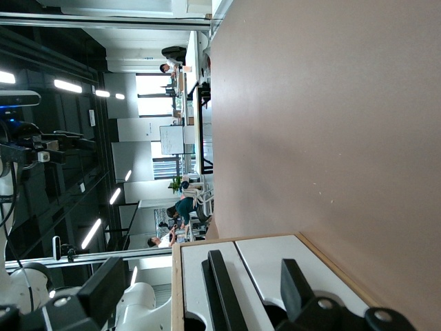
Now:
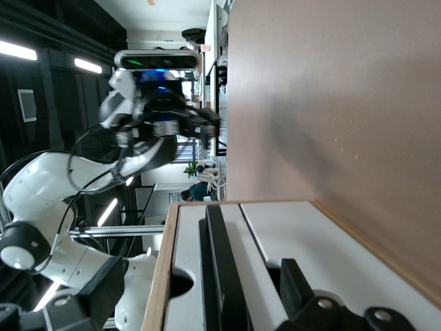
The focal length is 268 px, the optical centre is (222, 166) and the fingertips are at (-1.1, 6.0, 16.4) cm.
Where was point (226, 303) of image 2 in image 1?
out of view
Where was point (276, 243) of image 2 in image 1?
[270, 280]
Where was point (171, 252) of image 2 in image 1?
[182, 296]
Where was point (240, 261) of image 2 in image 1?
[242, 302]
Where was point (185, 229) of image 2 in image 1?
[190, 272]
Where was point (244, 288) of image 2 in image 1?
[248, 328]
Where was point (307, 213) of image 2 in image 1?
[294, 247]
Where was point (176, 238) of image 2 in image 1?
[184, 282]
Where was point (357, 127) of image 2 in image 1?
[331, 177]
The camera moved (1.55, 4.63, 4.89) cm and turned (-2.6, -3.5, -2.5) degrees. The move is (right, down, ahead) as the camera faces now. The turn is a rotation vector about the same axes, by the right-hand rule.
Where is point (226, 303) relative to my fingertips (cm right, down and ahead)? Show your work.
Same point in image 1: out of view, so can't triangulate
Estimated depth ≈ 13.4 cm
Right of the camera = (x - centre x) · depth / focal length = (226 - 222) · 13.4 / 268 = 0.2 cm
Down from the camera = (y - centre y) · depth / focal length = (303 - 166) · 13.4 / 268 = 6.8 cm
Offset = (right, down, depth) - fingertips = (0.2, 6.8, 13.4) - (-1.1, 6.0, 16.4) = (1.3, 0.8, -3.0) cm
Between the fingers? maybe
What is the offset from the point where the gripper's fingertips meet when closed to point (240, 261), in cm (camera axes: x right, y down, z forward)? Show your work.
Same point in image 1: (242, 302)
Lens distortion: small
Corrected for the turn = (242, 302) rotated by (2.6, 3.5, 2.5) degrees = (252, 289)
Disparity in y = 289 - 261 = 28 px
Pixels from centre = 289 - 166 = 123 px
Depth = (focal length · move down - pixels from centre · move ahead) / disparity = (268 · 4.63 - 123 · 4.89) / 28 = (1240.84 - 601.47) / 28 = 639.37 / 28 = 22.8 cm
Right of the camera = (x - centre x) · depth / focal length = (240 - 222) · 22.8 / 268 = 1.5 cm
Down from the camera = (y - centre y) · depth / focal length = (261 - 166) · 22.8 / 268 = 8.1 cm
Offset = (right, down, depth) - fingertips = (1.5, 8.1, 22.8) - (-1.1, 6.0, 16.4) = (2.6, 2.1, 6.4) cm
Between the fingers? no
